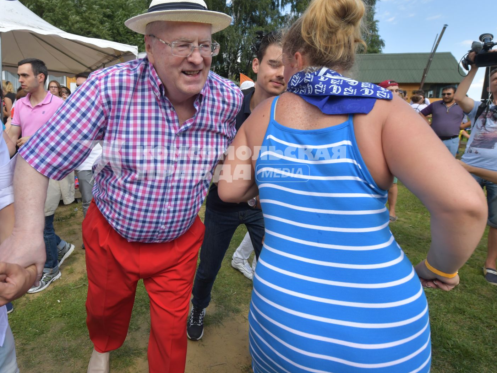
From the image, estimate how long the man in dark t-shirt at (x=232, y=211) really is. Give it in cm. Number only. 159
